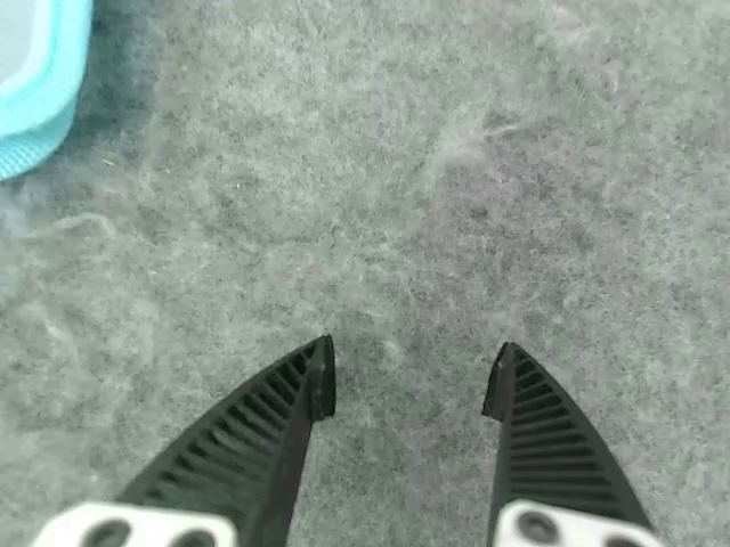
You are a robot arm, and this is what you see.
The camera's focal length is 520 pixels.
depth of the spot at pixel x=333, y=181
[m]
~0.144 metres.
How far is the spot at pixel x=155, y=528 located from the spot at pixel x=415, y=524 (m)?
~0.083 metres.
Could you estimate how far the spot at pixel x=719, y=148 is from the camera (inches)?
~6.3 inches.
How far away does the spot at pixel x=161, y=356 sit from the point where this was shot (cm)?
~13.3 centimetres.
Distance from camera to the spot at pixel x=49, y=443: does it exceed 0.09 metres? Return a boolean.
True
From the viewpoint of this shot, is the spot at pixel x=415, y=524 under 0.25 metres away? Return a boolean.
True
